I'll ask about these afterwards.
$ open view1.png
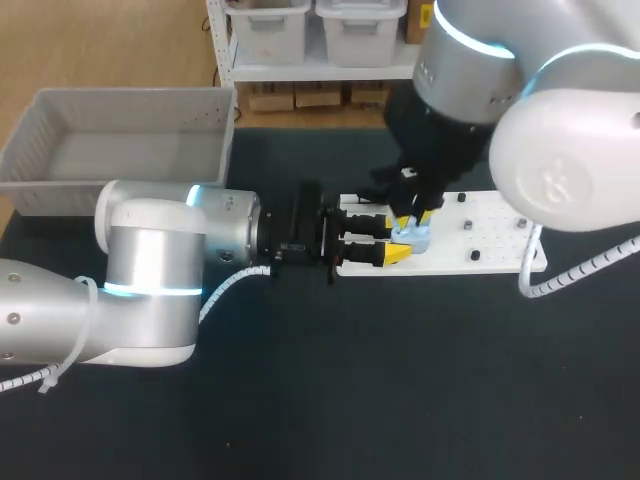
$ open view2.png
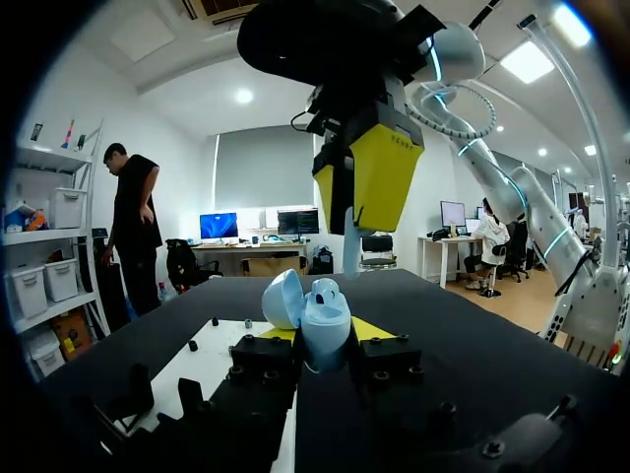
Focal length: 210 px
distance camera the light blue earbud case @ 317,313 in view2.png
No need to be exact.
97 millimeters
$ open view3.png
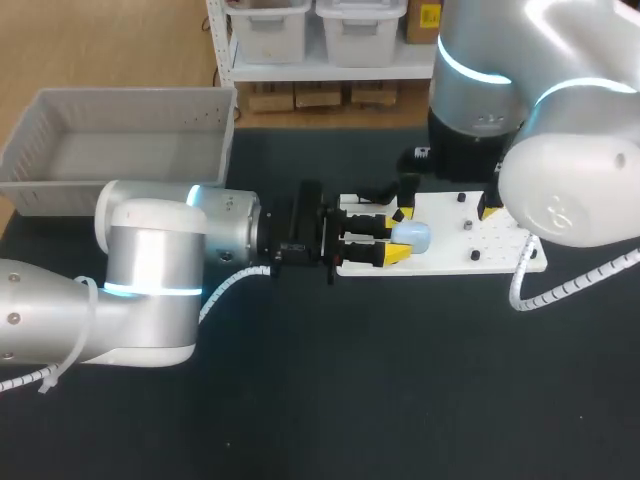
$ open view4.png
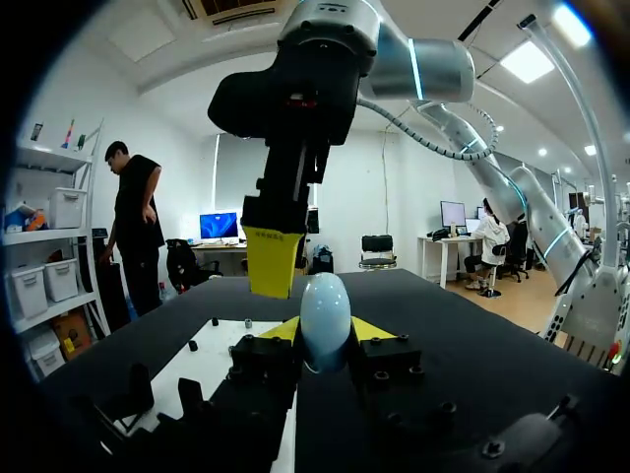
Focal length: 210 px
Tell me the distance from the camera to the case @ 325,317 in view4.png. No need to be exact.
89 millimeters
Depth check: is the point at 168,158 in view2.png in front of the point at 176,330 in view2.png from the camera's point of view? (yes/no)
no
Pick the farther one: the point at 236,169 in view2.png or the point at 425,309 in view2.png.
the point at 236,169 in view2.png
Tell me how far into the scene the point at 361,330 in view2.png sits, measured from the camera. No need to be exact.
93 millimeters
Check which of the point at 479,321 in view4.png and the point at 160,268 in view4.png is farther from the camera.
the point at 160,268 in view4.png
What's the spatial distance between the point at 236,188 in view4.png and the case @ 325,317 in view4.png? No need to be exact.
3099 millimeters
